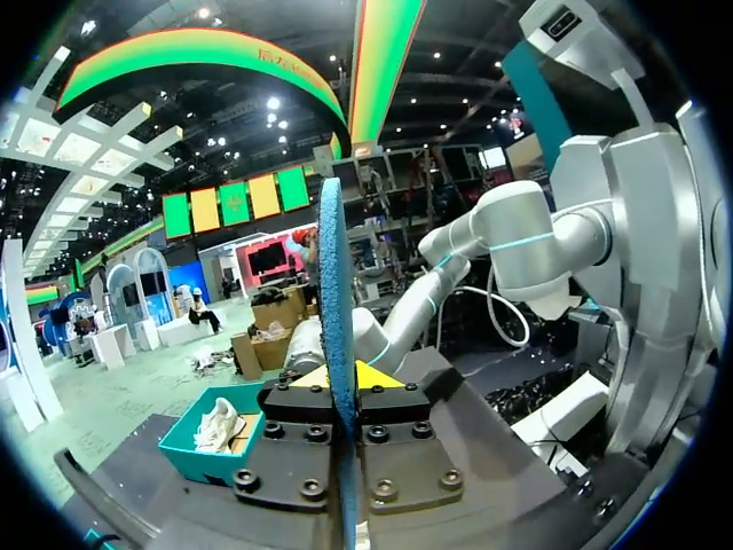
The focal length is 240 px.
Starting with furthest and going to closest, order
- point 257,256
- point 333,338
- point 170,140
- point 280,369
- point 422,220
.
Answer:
point 257,256
point 170,140
point 280,369
point 422,220
point 333,338

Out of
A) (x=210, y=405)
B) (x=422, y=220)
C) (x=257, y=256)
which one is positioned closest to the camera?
(x=210, y=405)

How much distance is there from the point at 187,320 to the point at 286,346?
3457 millimetres

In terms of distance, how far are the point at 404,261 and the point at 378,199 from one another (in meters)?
0.664

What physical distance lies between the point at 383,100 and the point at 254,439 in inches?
225.08

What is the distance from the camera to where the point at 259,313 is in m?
2.980

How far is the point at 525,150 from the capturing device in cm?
524.6

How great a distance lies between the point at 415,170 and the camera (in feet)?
7.275

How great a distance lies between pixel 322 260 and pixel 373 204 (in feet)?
7.752

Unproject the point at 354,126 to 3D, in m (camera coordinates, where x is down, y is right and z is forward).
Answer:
(-3.604, -0.089, 5.150)

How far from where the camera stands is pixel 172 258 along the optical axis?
5.902 metres

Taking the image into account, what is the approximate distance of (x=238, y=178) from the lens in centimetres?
642.8

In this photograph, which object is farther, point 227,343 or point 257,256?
point 257,256

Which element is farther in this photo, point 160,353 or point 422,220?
point 160,353

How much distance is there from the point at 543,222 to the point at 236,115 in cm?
631.9

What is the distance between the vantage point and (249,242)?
650.8 centimetres

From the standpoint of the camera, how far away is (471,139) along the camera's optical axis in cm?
594.4

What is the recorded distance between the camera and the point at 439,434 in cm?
50.1

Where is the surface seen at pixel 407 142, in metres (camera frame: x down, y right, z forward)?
(-4.000, 1.491, 6.510)

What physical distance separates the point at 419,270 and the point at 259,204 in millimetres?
5819

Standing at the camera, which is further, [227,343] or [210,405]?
[227,343]

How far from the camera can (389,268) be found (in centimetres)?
243.9

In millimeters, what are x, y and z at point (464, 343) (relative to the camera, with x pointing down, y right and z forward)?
(714, 1101, 2275)
